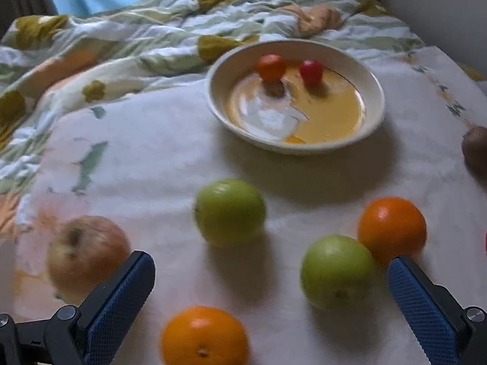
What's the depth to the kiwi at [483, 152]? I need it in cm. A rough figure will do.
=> 24 cm
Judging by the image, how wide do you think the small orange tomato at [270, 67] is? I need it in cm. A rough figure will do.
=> 4 cm
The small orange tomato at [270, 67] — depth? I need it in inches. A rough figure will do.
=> 12 in
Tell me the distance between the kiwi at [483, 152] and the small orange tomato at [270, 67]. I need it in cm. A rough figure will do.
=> 27 cm
